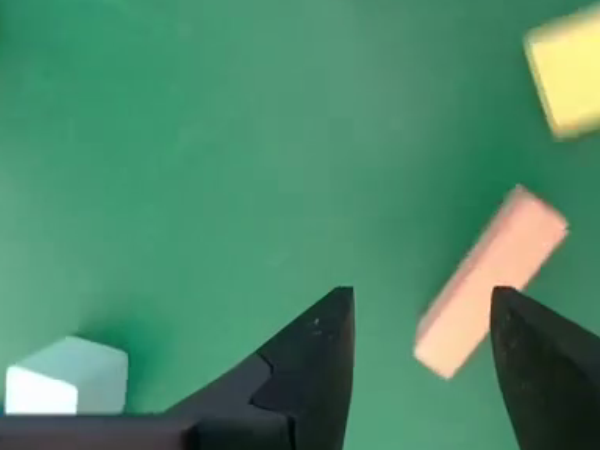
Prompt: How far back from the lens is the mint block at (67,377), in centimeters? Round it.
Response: 20 cm

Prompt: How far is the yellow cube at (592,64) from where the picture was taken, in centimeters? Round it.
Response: 13 cm

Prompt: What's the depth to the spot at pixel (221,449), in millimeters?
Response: 40 mm

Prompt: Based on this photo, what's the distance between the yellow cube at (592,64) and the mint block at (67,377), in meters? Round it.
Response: 0.21 m

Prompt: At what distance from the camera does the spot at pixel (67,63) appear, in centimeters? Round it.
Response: 21 cm

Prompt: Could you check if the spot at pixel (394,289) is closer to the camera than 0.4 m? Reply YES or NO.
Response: YES

